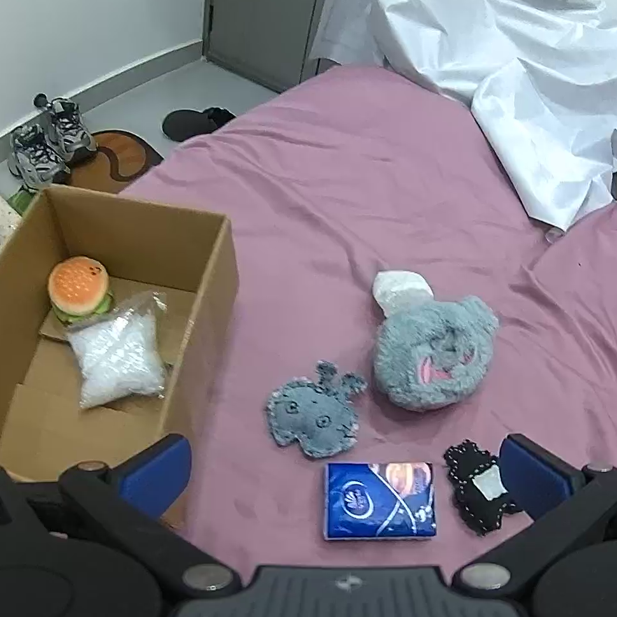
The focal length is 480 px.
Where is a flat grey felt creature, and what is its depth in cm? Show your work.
Position in the image: (313, 412)
Opposite edges: (305, 455), (322, 361)
Size in pixels = √((322 − 305)² + (455 − 361)²) = 96 px
True size ≈ 6.6 cm
Depth = focal length × true size ÷ size in pixels = 480 × 6.6 ÷ 96 = 33.0 cm
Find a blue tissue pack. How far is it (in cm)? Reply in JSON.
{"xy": [381, 500], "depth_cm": 28.5}
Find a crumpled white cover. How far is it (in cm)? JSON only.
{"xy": [511, 65], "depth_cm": 62.0}
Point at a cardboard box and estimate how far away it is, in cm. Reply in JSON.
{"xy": [199, 307], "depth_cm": 25.8}
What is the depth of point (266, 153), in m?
0.48
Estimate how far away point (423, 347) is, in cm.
31.6
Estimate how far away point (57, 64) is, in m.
1.00
